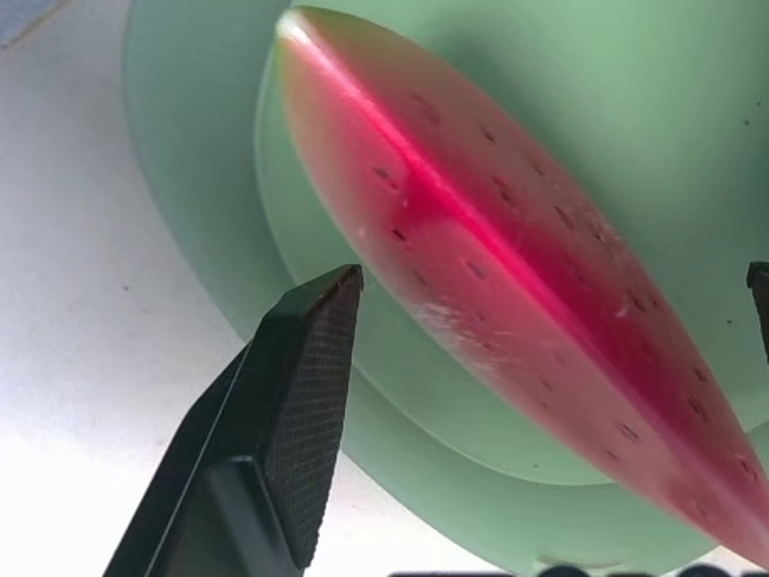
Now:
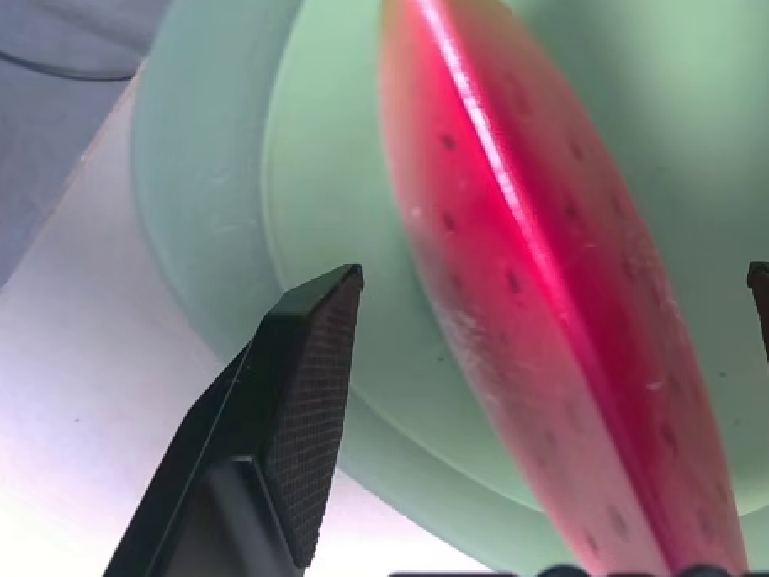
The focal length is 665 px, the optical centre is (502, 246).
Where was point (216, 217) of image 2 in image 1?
[207, 95]
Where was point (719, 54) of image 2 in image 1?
[706, 75]
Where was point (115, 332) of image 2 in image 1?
[58, 185]
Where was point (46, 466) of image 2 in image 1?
out of view
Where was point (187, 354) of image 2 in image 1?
[135, 226]
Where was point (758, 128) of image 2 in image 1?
[720, 148]
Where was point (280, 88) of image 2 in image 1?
out of view
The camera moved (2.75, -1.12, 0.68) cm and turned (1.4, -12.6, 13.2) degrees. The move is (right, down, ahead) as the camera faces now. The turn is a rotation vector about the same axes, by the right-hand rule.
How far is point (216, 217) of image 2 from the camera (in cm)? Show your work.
Match in image 1: (207, 95)
Lens distortion: small
Corrected for the turn = (207, 95) rotated by (-1.4, 12.6, -13.2) degrees = (346, 172)
Disparity in x = 346 − 216 = 130 px
Pixels from centre = 346 − 502 = -156 px
Depth = (focal length × move right − pixels from centre × move ahead) ÷ disparity = (665 × 2.75 − (-156) × 0.68) ÷ 130 = (1828.75 − (-106.08)) ÷ 130 = 1934.83 ÷ 130 = 14.9 cm
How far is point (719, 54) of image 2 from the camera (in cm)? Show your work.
Match in image 1: (706, 75)
Lens distortion: small
Corrected for the turn = (706, 75) rotated by (-1.4, 12.6, -13.2) degrees = (828, 14)
Disparity in x = 828 − 719 = 109 px
Pixels from centre = 828 − 502 = 326 px
Depth = (focal length × move right − pixels from centre × move ahead) ÷ disparity = (665 × 2.75 − 326 × 0.68) ÷ 109 = (1828.75 − 221.68) ÷ 109 = 1607.07 ÷ 109 = 14.7 cm
